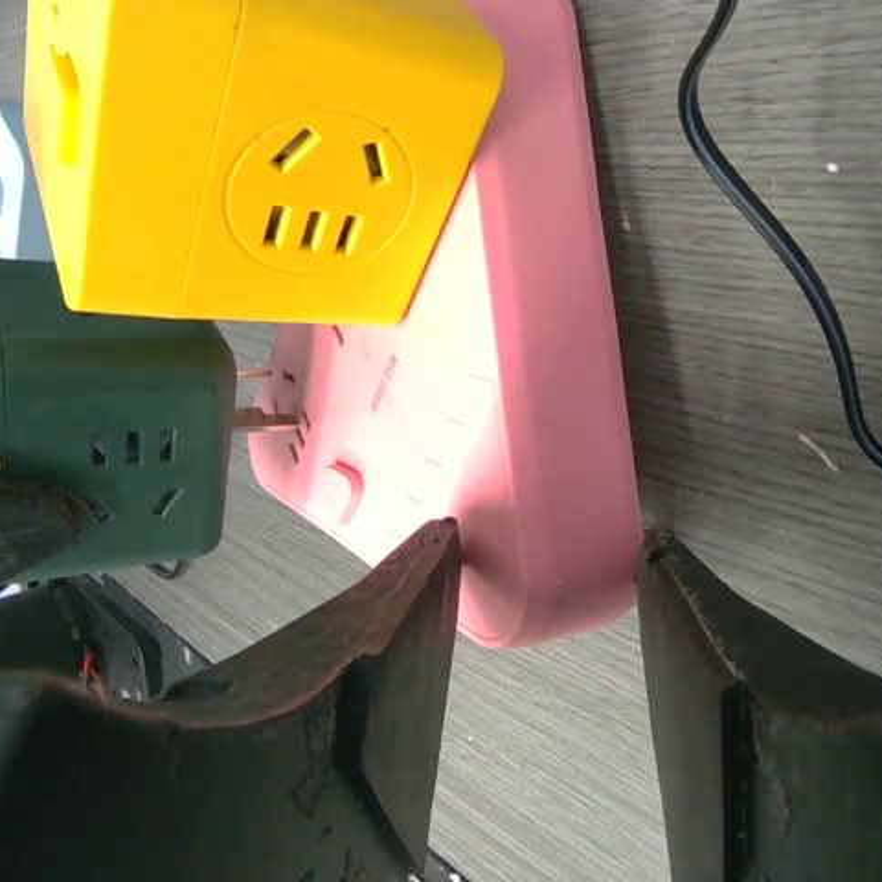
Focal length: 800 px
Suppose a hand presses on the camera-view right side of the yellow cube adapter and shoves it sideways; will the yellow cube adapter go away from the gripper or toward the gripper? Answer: away from the gripper
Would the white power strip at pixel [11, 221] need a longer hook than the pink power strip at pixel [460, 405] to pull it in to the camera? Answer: yes
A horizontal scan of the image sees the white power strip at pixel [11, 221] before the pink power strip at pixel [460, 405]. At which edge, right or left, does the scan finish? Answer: right
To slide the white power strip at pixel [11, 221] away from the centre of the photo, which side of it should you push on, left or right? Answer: right
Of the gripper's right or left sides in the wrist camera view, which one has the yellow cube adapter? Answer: left
